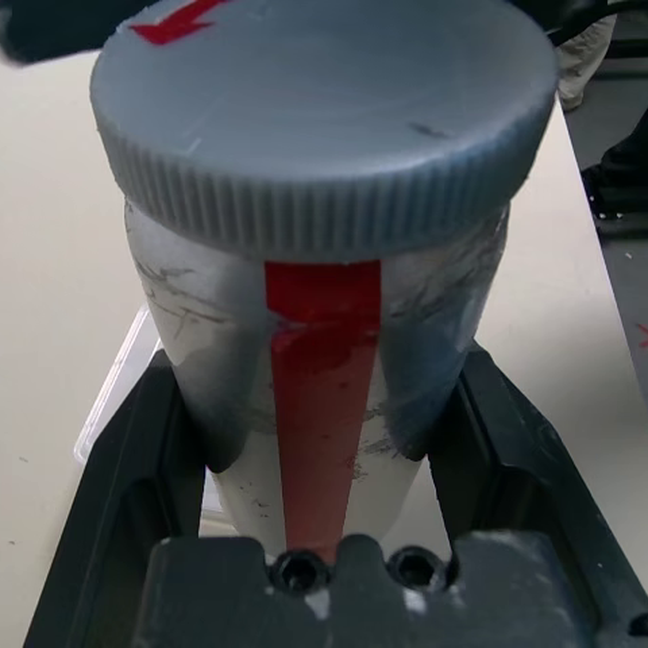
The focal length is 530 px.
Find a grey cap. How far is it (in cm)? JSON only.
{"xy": [276, 128], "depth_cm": 5.2}
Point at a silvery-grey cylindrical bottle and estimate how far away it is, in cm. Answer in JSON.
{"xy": [320, 158], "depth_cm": 4.9}
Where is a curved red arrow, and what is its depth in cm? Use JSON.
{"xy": [180, 23], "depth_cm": 6.4}
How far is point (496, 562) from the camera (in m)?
0.060
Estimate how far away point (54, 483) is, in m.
0.248
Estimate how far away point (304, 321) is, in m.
0.062
